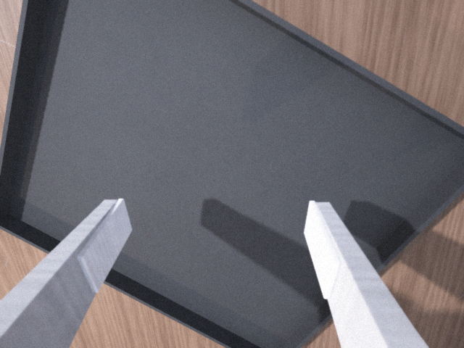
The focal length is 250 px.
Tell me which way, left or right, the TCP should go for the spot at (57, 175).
left

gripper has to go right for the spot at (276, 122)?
yes

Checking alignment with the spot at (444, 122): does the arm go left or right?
right

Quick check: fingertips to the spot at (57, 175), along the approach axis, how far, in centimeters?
3.8 centimeters

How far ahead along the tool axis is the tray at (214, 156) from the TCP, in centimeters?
3.0 centimeters

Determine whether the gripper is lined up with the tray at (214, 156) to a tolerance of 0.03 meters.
yes

